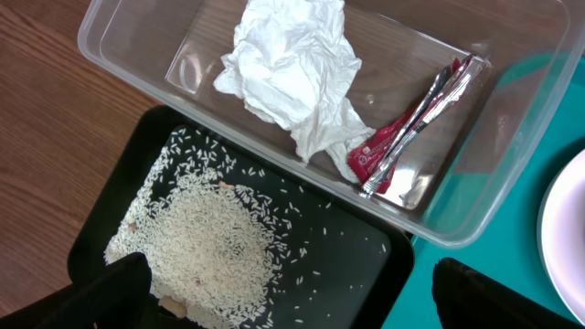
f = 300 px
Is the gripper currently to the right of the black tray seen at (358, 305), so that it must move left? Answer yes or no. no
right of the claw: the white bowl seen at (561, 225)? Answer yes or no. yes
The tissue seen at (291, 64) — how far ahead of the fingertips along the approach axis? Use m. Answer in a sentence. Along the tool axis, the tissue seen at (291, 64) sits beyond the tool tip by 0.211m.
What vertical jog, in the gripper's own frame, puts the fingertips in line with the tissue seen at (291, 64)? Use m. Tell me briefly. Move the gripper 0.036m up.
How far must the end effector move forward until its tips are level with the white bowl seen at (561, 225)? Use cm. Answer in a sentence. The forward offset of the white bowl seen at (561, 225) from the gripper's fingertips along the tool axis is 12.8cm.
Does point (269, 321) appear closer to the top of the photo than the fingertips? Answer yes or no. No.
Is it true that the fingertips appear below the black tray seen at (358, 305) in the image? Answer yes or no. No.
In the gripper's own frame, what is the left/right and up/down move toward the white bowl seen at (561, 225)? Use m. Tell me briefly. Go 0.224m to the right and 0.080m down.
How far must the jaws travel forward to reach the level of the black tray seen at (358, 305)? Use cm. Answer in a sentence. Measured along the approach axis, the fingertips are short of the black tray seen at (358, 305) by 12.0cm.
